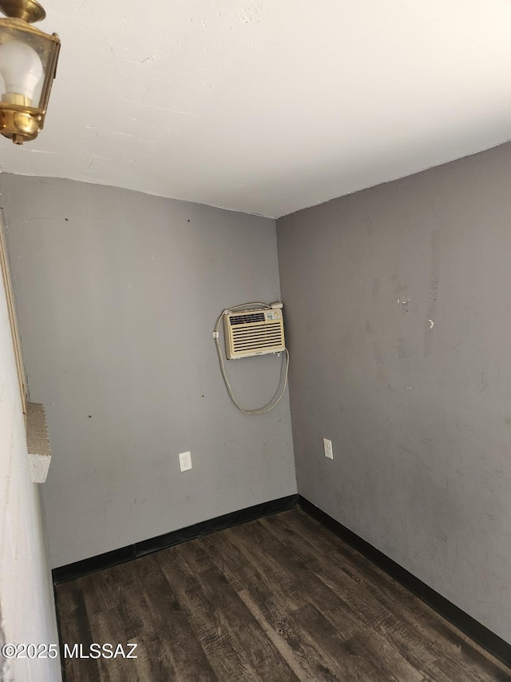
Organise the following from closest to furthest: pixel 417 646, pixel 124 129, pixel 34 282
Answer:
1. pixel 124 129
2. pixel 417 646
3. pixel 34 282

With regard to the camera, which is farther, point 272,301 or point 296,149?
point 272,301

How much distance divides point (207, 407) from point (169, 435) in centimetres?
27

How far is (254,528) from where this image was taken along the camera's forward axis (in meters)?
2.63

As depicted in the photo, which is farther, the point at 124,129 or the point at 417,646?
the point at 417,646

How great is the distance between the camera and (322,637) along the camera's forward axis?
1773 millimetres

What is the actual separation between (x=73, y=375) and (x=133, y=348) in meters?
0.33

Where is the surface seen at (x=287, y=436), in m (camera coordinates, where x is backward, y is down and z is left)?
(-2.81, 0.62, -0.21)

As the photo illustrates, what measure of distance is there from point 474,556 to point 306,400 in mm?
1189

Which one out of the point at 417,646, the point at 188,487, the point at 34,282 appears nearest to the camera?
the point at 417,646

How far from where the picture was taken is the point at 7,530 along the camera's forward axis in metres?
0.49

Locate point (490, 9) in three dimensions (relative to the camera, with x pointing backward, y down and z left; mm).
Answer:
(-814, -624, -443)

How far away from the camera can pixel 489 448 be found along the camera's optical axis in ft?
5.20

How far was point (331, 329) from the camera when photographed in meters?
2.33

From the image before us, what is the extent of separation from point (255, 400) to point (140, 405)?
0.71m

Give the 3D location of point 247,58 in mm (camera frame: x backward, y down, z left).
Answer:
(-1001, -653, 19)

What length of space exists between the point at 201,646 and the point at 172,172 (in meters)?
2.01

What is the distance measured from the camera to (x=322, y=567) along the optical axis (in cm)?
221

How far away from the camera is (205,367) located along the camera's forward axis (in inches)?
99.5

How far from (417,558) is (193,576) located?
1103mm

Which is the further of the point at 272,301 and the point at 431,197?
the point at 272,301

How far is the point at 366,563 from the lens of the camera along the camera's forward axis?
222 cm

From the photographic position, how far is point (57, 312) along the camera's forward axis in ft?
7.03
